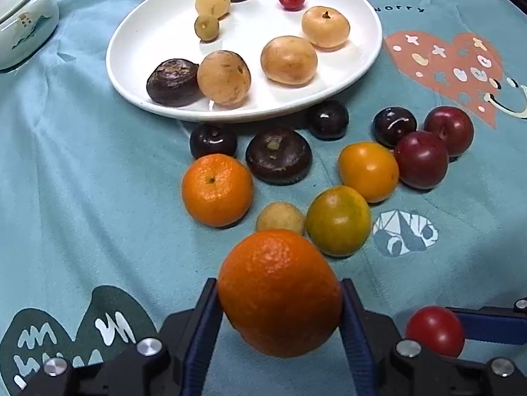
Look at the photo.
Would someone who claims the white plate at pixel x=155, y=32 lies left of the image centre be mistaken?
No
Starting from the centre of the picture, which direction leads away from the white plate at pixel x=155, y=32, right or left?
Right
